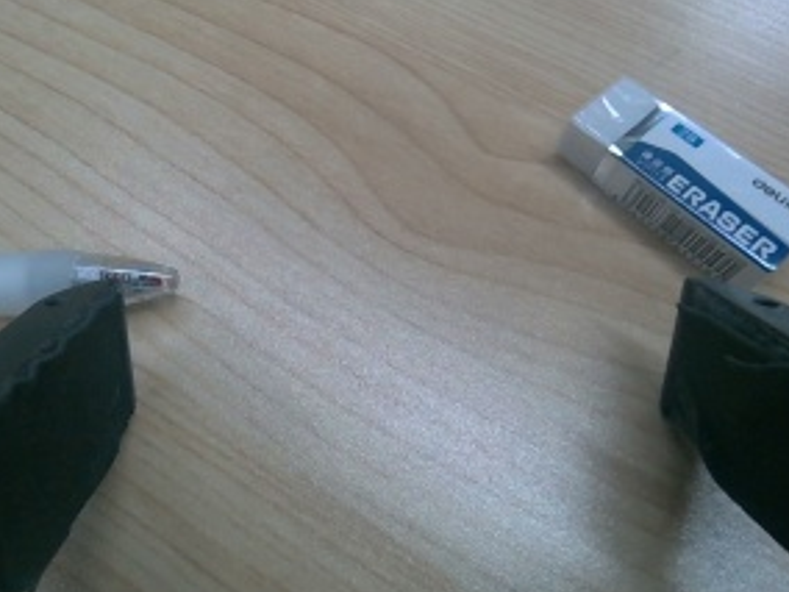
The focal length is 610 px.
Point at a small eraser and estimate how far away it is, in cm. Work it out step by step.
Pixel: (726, 212)
Edges: (577, 112), (788, 257)
Apparent size = √((788 − 577)² + (257 − 112)²) = 256 px
Physical size ≈ 4.4 cm
Depth = focal length × physical size / apparent size = 610 × 4.4 / 256 = 10.5 cm
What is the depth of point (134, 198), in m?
0.119
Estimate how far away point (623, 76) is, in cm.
13.4
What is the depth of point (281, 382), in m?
0.102
